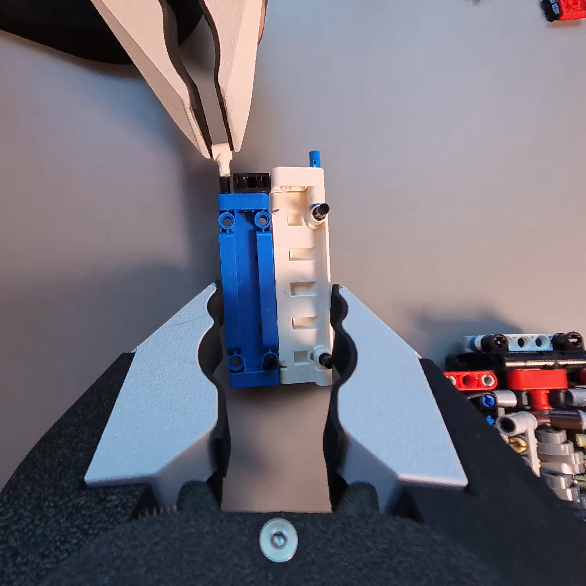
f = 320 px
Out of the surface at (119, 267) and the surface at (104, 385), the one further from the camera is the surface at (119, 267).
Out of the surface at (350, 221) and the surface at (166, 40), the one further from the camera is the surface at (350, 221).
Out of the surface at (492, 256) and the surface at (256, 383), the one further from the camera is the surface at (492, 256).
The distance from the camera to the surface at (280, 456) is 15.0 centimeters.
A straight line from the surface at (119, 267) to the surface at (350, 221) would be 12.5 centimeters long.
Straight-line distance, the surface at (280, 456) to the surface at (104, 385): 10.0 centimeters.
